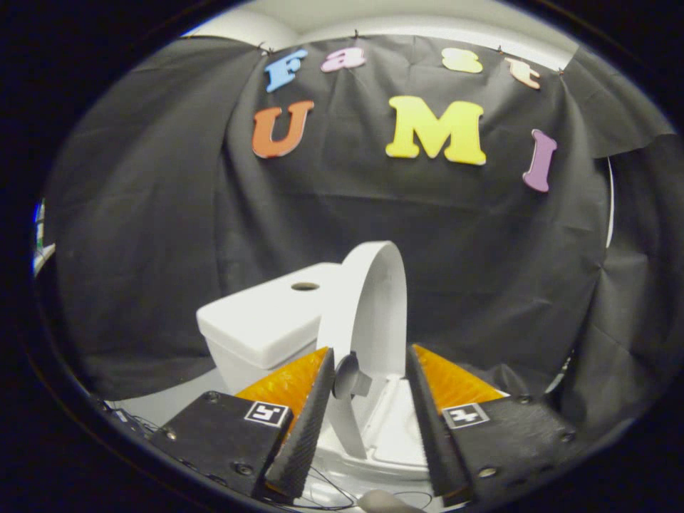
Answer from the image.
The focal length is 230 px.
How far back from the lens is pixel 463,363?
I'd say 36.4 in.
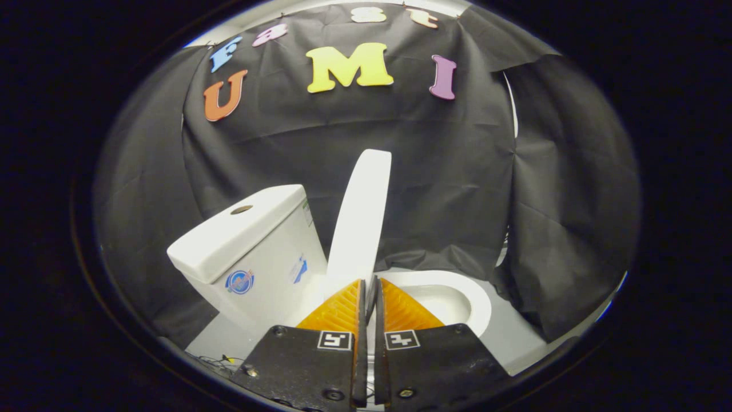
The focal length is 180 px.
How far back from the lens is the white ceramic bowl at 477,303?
I'd say 14.5 in.
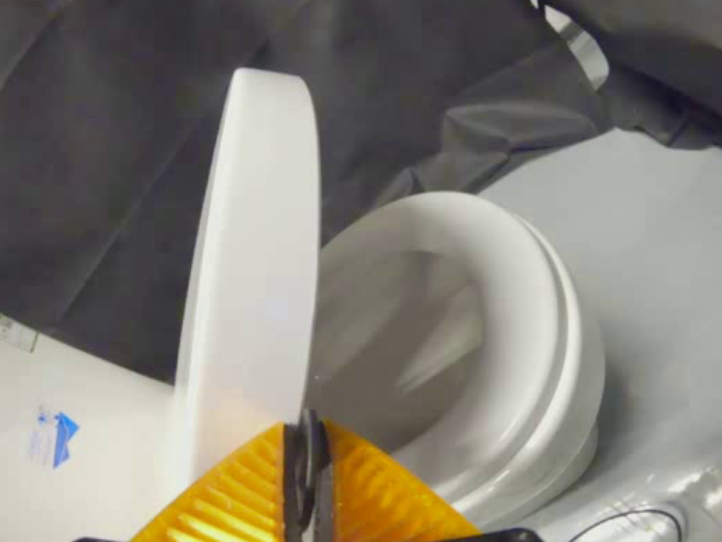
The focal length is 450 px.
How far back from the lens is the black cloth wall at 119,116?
I'd say 29.3 in.
